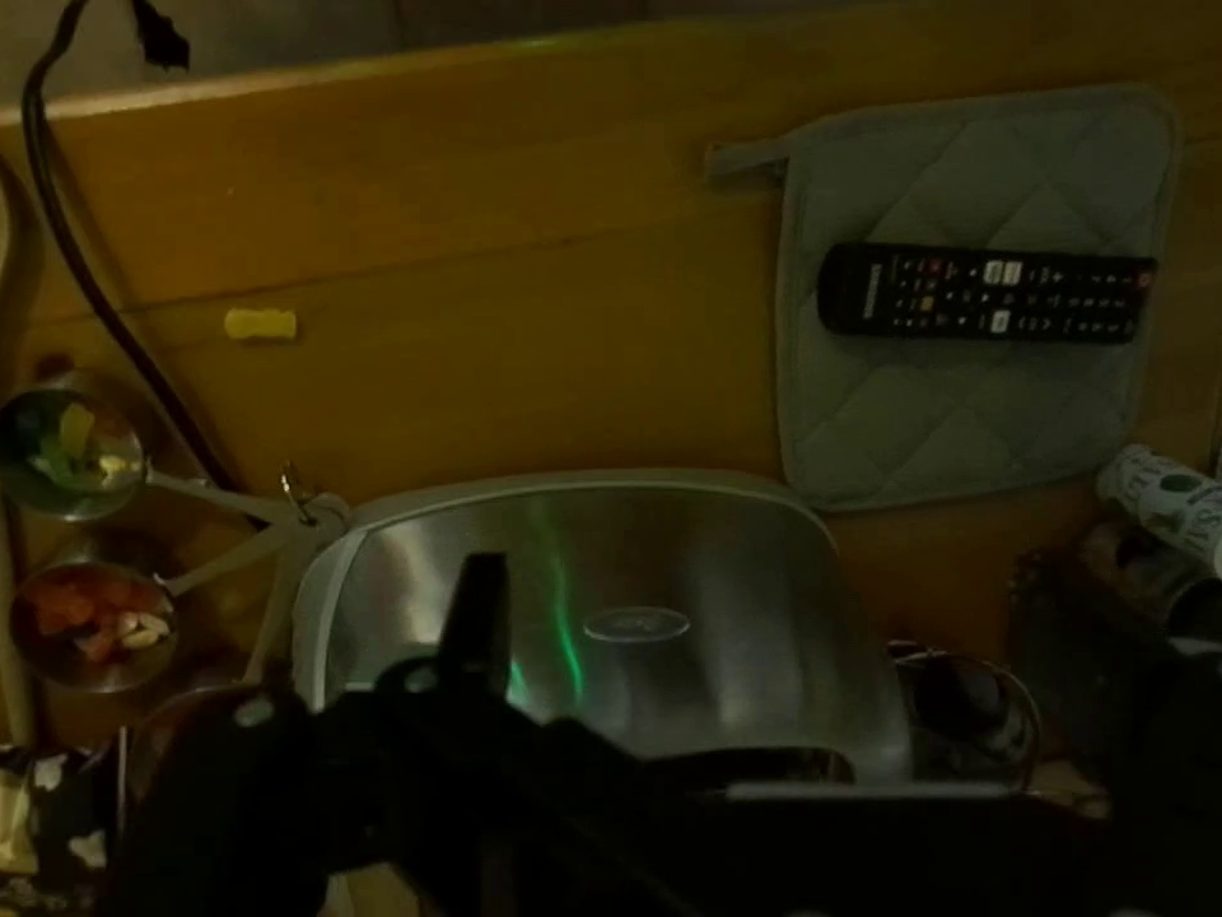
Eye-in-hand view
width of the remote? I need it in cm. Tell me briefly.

I'd estimate 4.3 cm.

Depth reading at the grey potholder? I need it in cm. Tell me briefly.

I'd estimate 50.6 cm.

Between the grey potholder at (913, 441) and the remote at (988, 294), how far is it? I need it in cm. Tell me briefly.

8.9 cm or so.

